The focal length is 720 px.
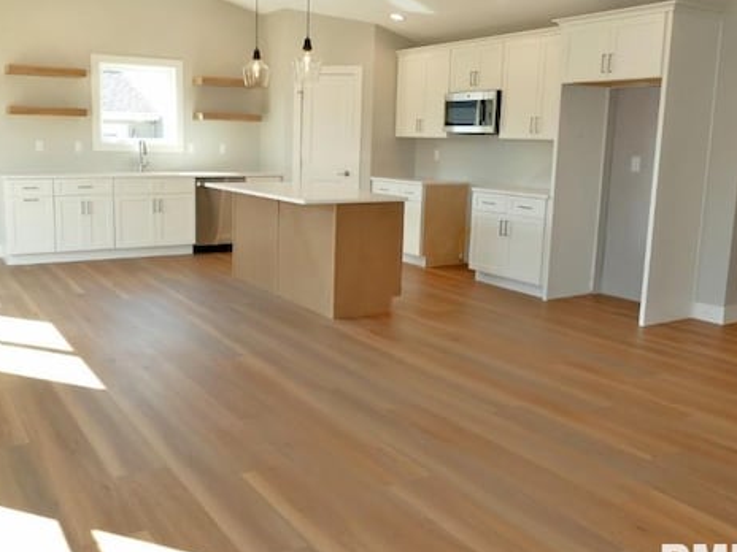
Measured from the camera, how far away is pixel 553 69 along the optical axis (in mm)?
6572

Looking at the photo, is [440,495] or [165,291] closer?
[440,495]

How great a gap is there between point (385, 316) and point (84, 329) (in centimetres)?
223

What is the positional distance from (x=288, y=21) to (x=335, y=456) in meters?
6.33

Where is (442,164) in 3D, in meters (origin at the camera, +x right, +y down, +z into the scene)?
(0.84, -1.28, 8.31)

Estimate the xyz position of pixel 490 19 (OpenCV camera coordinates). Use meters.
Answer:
(1.18, -2.52, 7.13)

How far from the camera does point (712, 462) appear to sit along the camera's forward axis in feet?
10.8

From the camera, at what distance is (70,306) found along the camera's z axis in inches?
219

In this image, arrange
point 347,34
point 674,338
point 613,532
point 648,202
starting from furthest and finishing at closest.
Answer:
point 347,34
point 648,202
point 674,338
point 613,532

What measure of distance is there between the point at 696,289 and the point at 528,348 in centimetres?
188

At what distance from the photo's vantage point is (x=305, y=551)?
7.98ft

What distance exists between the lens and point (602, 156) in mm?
6570

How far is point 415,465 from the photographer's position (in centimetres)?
311

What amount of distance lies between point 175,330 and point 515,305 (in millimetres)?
2876

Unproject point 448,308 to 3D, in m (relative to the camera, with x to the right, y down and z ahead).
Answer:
(0.65, 0.27, 6.02)

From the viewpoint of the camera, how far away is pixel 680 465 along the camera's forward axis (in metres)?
3.25

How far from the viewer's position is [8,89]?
7252mm

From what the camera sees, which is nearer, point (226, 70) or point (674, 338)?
point (674, 338)

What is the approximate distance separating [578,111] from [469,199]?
1787 millimetres

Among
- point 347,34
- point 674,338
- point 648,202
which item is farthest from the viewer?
point 347,34

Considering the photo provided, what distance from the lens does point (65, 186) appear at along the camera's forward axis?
721cm

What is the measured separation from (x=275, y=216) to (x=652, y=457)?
3690mm

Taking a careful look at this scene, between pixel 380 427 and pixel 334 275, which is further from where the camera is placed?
pixel 334 275
